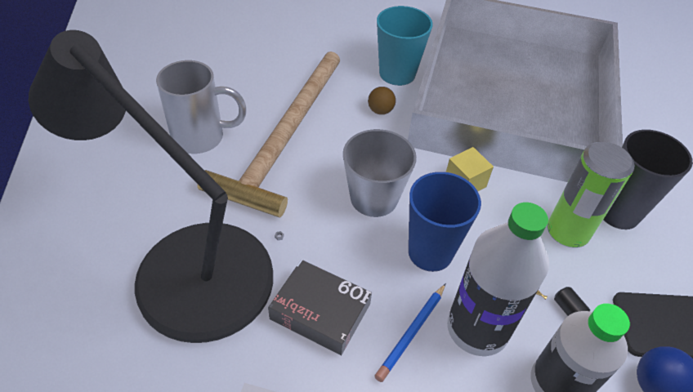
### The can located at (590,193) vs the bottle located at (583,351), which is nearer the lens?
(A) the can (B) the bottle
B

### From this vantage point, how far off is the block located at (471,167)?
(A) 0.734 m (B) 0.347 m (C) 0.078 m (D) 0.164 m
A

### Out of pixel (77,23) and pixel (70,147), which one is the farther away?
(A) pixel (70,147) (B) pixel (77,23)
B

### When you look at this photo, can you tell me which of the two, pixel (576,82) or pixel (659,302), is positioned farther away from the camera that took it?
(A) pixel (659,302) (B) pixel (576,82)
B

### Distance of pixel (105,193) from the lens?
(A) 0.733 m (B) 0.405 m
A

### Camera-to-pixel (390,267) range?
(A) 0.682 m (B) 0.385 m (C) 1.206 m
A

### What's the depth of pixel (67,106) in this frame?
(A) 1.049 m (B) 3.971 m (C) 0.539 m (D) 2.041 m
C

